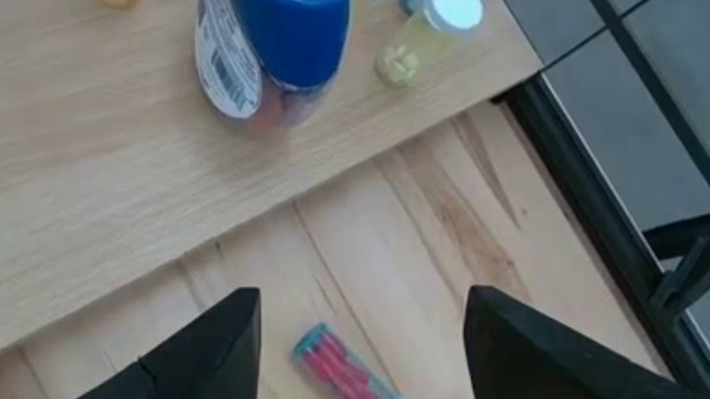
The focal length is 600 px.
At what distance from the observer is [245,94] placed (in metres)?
0.238

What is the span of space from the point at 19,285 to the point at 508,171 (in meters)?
0.291

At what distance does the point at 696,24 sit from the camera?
2007mm

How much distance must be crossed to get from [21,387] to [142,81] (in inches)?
5.69

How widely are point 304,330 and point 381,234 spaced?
72mm

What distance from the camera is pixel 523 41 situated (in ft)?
1.218

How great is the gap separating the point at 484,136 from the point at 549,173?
0.171ft

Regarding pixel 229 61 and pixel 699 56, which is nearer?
pixel 229 61

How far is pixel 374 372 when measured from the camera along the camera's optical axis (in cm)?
31.8

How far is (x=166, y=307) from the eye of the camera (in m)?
0.283

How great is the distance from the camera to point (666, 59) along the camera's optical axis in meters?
1.893

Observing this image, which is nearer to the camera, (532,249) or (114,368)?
(114,368)

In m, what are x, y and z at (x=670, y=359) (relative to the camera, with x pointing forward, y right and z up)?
(0.397, 0.202, -0.103)

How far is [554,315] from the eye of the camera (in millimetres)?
377

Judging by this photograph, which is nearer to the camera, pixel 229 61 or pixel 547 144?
pixel 229 61

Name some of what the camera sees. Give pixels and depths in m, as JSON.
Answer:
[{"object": "red vial", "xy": [346, 377], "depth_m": 0.295}]

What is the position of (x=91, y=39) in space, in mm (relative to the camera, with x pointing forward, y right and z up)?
(260, -118, 72)

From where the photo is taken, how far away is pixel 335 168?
0.960 ft
